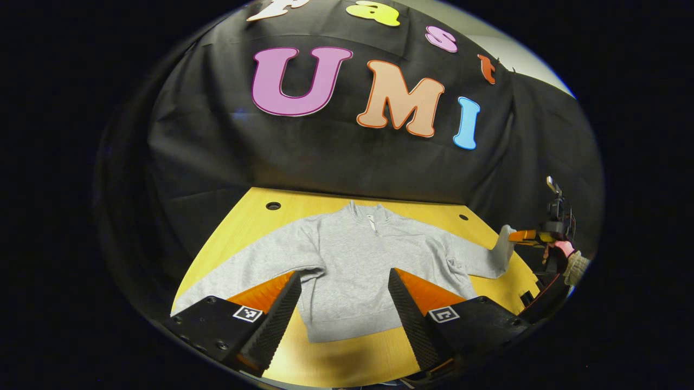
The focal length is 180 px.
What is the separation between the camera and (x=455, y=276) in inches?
14.14

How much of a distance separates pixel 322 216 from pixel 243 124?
0.459 m

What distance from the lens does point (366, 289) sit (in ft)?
1.074

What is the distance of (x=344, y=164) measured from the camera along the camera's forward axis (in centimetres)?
61.8

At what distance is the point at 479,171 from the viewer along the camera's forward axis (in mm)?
674

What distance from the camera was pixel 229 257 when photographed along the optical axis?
13.17 inches

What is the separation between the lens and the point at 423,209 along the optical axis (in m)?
0.698

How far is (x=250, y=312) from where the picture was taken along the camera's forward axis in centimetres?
6.3

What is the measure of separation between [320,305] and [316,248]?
163mm

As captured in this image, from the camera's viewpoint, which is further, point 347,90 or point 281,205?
point 281,205

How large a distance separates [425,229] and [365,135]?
16.72 inches

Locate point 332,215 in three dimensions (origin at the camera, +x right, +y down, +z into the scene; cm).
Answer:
(-4.8, 6.4, 56.3)

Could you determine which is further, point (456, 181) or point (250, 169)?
point (456, 181)

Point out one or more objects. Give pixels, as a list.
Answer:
- pale knit cuff (575,267)
- desk (347,357)

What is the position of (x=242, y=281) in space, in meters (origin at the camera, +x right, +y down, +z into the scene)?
(-0.219, 0.198, 0.275)

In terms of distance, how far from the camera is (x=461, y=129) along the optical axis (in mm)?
551

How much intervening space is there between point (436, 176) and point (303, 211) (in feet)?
1.849

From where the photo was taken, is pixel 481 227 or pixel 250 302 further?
pixel 481 227
